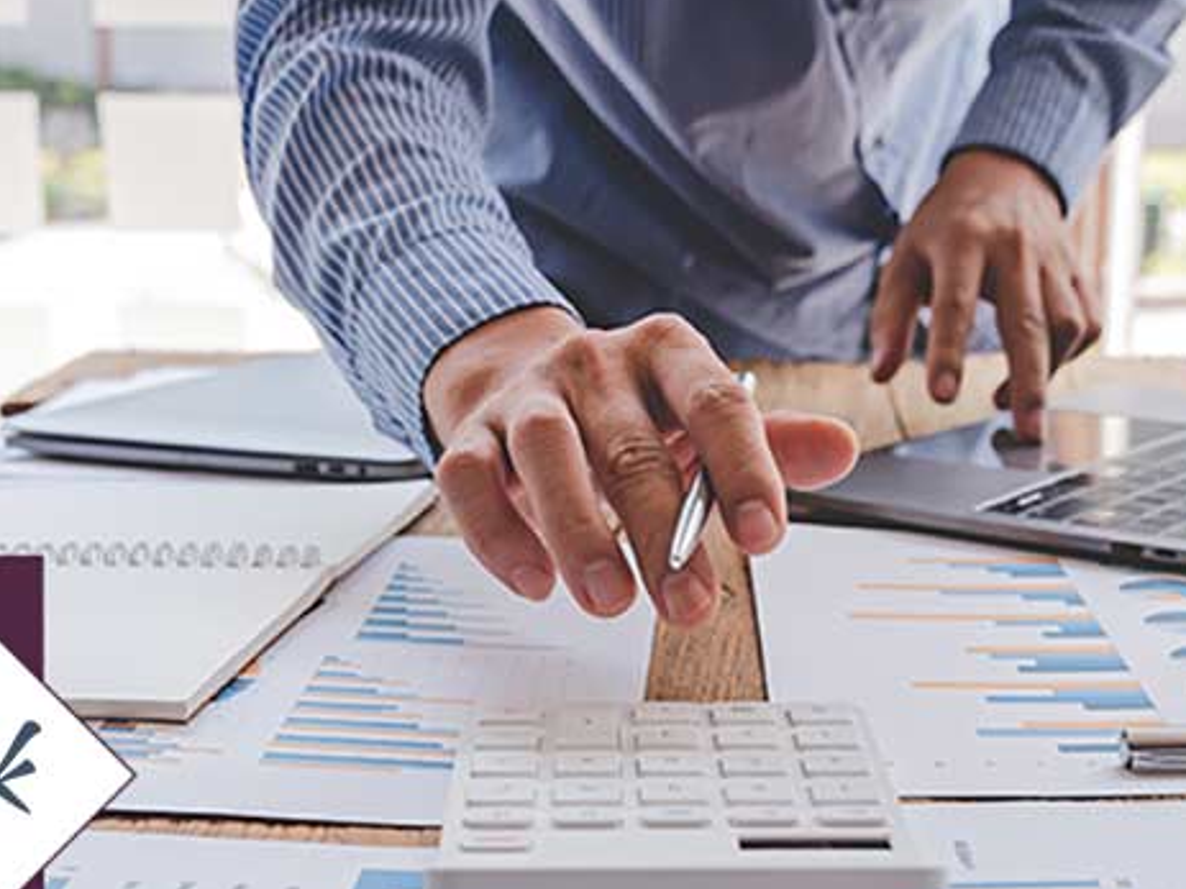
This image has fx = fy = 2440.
What's the distance between the spiral notebook at (162, 570) and the laptop at (229, 424) in cm? Digits only. 20.4
